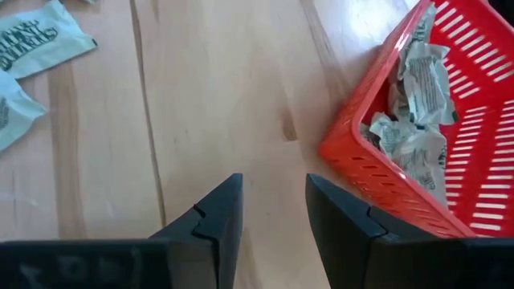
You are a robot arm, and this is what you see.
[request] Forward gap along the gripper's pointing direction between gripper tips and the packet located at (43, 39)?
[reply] About 4 centimetres.
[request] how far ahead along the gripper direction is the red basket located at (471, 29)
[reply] About 10 centimetres.
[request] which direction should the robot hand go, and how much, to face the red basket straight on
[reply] 14 centimetres to the right / 7 centimetres up.
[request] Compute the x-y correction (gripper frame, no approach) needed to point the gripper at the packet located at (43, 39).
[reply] 12 centimetres to the left / 6 centimetres up.
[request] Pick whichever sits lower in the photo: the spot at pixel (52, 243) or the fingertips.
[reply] The spot at pixel (52, 243).
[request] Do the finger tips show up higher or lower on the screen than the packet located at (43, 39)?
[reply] Lower.
